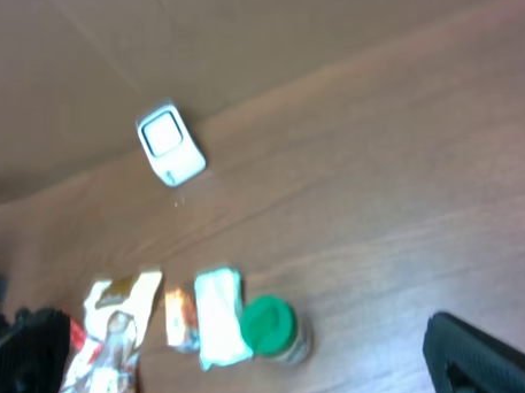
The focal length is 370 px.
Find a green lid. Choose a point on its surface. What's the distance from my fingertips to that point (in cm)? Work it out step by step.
Where the fingertips would meet: at (247, 328), depth ≈ 9.5 cm
Green lid: at (268, 315), depth ≈ 42.7 cm
Forward = object depth - fingertip depth = 42.7 - 9.5 = 33.2 cm
Right of the fingertips ≈ 2.3 cm
Down from the fingertips ≈ 10.7 cm
Straight-line distance = sqrt(forward^2 + right^2 + down^2) = sqrt(33.2^2 + 2.3^2 + 10.7^2) = 35.0 cm
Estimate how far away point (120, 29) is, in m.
0.62
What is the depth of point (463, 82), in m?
0.57
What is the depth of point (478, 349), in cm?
7.3
